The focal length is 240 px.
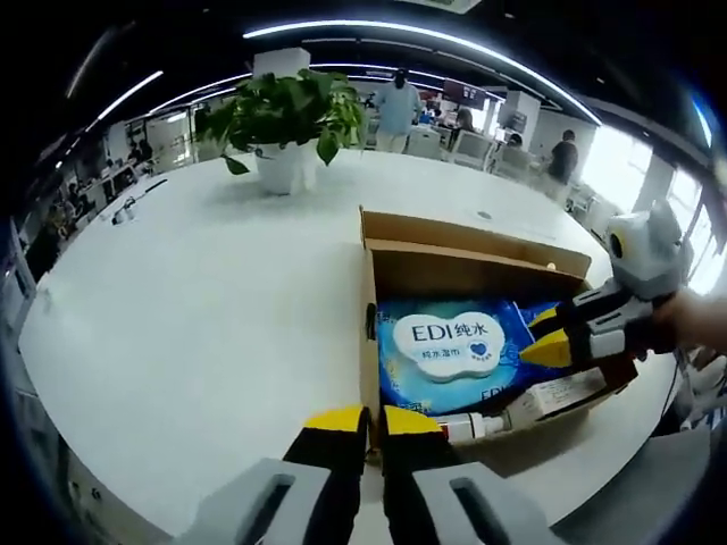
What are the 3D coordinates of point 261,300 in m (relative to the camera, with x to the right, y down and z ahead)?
(-0.135, 0.005, 0.265)

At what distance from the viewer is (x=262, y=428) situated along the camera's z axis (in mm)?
165

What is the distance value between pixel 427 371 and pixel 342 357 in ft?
0.283

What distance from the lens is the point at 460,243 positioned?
0.357 m

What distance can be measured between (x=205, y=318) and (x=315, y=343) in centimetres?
14.3

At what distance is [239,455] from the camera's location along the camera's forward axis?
142 mm

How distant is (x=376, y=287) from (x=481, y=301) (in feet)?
0.376

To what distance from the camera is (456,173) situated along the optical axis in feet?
2.642

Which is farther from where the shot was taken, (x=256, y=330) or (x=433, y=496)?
(x=256, y=330)

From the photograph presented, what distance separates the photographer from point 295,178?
1.518 feet

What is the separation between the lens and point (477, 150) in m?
2.069

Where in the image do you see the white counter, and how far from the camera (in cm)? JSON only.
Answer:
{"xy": [206, 307], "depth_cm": 24.4}

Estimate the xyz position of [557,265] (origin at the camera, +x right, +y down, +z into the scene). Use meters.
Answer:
(0.281, -0.047, 0.289)

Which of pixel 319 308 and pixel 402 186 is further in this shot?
pixel 402 186

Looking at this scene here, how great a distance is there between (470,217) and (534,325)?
375 millimetres

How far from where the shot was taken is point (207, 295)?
257mm

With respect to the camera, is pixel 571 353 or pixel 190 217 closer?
pixel 571 353

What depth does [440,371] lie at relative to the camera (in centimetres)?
18.2

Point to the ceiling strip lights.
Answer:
(376, 25)
